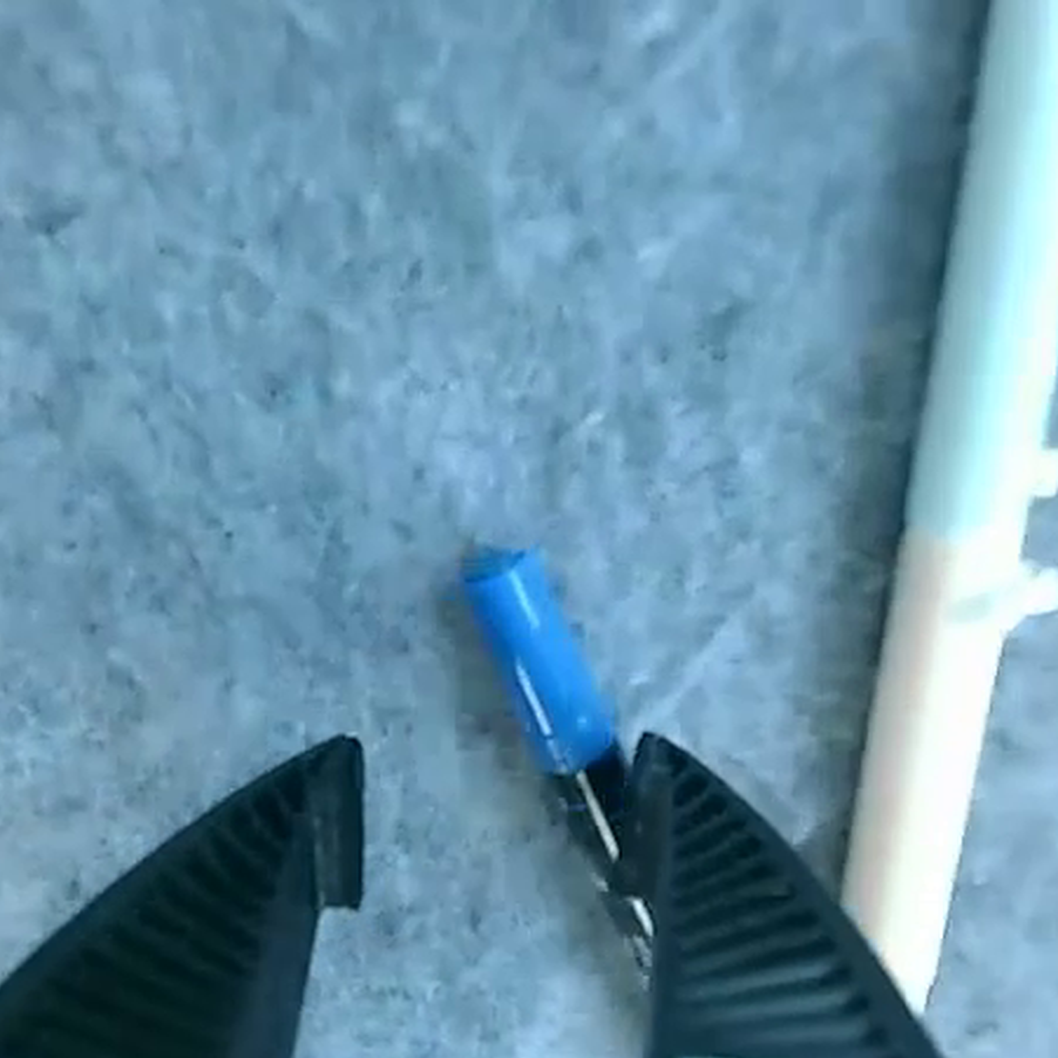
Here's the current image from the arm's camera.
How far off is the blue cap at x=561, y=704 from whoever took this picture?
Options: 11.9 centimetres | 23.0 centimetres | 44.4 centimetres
11.9 centimetres

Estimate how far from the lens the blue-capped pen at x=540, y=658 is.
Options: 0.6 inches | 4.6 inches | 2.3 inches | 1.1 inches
4.6 inches

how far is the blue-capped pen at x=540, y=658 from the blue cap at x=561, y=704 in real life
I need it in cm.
0.6 centimetres.

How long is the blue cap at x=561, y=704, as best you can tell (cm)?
2.7 centimetres.

